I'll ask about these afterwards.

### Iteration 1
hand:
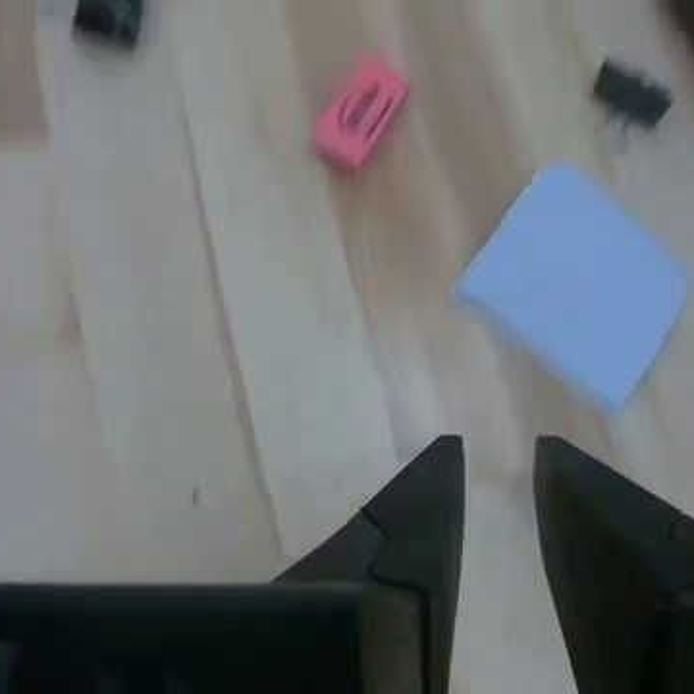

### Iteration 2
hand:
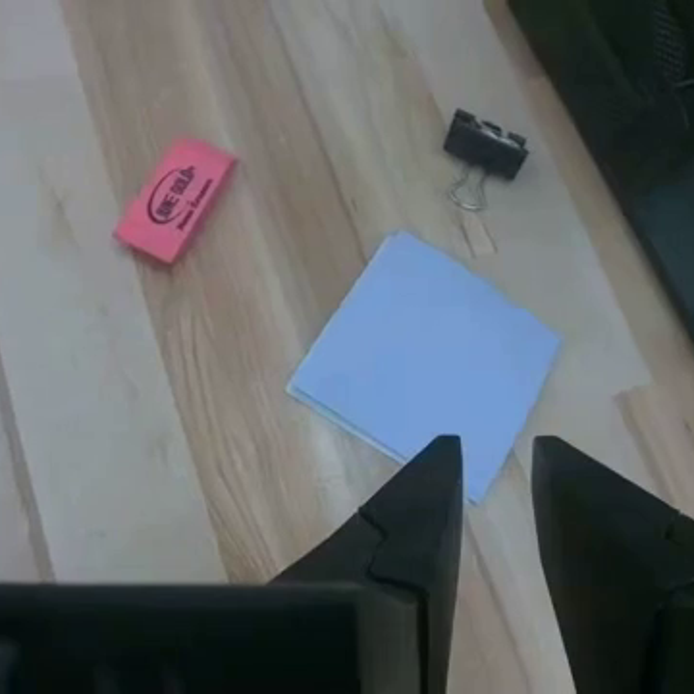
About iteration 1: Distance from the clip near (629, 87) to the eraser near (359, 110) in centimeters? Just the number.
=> 11.9
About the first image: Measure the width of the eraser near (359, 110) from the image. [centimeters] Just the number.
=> 2.2
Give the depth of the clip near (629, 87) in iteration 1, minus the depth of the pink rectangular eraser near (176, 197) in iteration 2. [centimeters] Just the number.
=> 5.6
